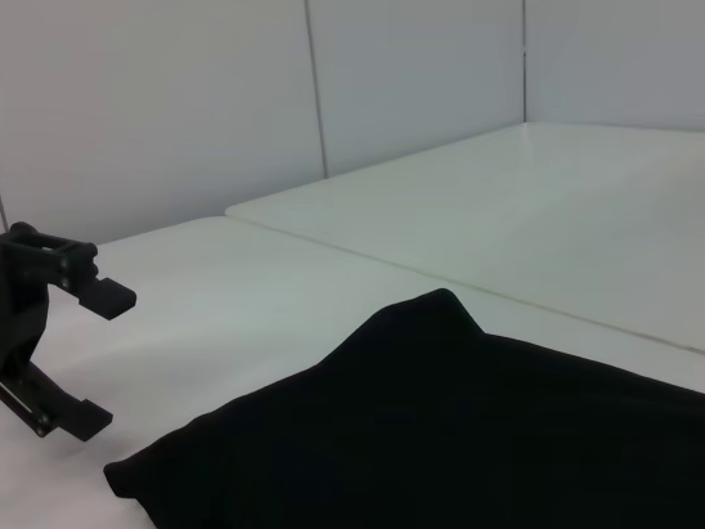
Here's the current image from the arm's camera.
the shirt at pixel (477, 443) observed depth	41 cm.
the point at (512, 164)-the point at (591, 404) closer to camera	The point at (591, 404).
depth margin the point at (221, 429) over the point at (681, 466)	8 cm.
